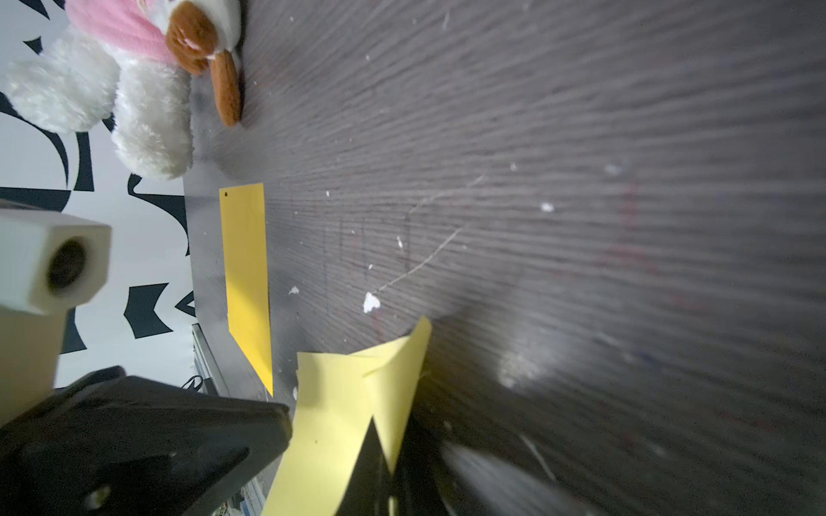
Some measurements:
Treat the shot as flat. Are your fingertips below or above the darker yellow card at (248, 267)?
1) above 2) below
2
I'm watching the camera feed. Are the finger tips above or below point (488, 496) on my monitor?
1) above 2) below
1
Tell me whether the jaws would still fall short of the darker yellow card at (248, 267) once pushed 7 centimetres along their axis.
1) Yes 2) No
1
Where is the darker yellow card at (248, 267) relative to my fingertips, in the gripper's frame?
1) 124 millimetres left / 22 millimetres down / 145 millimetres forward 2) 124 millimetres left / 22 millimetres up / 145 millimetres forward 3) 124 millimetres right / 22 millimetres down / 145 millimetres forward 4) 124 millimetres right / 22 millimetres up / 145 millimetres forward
1
